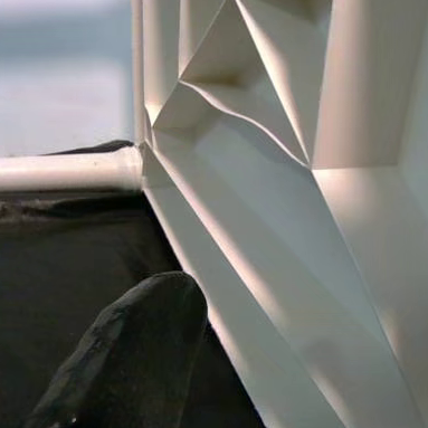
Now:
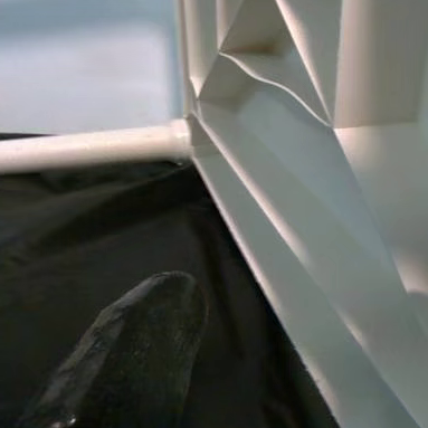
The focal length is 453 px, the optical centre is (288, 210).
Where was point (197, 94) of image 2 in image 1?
[152, 122]
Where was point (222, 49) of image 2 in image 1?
[183, 77]
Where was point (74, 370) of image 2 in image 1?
on the gripper
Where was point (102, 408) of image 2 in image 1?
on the gripper
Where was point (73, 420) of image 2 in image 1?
on the gripper
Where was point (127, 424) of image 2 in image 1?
on the gripper
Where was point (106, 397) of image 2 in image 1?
on the gripper
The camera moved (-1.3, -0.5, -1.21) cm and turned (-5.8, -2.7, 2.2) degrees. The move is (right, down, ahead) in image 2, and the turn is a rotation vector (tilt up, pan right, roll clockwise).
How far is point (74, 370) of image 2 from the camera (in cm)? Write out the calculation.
Same point in image 1: it moves with the camera, so can't triangulate
Depth by eye ≈ 6.3 cm
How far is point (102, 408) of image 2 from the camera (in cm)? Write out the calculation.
Same point in image 1: it moves with the camera, so can't triangulate
Depth by eye ≈ 6.0 cm
